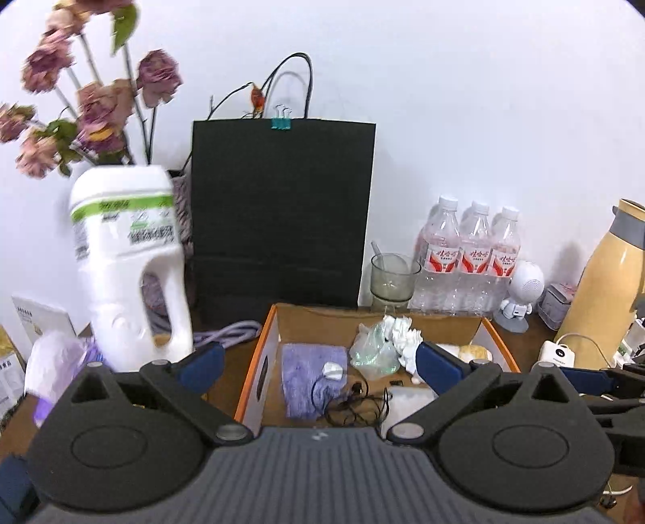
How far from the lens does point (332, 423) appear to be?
0.32 m

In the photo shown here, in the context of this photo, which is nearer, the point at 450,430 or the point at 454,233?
the point at 450,430

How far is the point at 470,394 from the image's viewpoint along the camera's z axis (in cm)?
7.2

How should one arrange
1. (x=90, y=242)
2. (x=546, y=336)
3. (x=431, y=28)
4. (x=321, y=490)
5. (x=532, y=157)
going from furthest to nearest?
(x=546, y=336)
(x=532, y=157)
(x=431, y=28)
(x=90, y=242)
(x=321, y=490)

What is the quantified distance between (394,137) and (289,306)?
311mm

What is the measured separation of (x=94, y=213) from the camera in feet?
0.67

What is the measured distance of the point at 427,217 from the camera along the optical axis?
1.631ft

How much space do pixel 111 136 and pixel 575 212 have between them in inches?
31.91

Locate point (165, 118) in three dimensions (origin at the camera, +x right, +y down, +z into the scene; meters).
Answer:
(-0.276, -0.270, 0.435)

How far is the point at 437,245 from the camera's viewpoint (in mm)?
462

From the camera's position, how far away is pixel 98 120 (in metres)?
0.25

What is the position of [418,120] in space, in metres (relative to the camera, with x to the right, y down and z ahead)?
(0.156, -0.240, 0.424)

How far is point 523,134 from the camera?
1.335ft

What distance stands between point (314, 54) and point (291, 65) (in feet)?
0.13

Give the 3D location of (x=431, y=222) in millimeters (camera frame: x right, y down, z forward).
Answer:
(184, -80, 477)

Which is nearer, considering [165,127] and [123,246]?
[123,246]

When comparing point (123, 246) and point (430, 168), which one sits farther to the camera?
point (430, 168)

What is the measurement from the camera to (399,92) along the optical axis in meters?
0.41

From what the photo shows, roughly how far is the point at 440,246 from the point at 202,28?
0.55 meters

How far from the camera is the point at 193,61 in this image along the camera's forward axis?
389 millimetres

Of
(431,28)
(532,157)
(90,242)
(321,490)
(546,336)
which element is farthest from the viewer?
(546,336)

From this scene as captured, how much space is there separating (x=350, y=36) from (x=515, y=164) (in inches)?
14.05

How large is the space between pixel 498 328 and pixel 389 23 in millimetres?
582
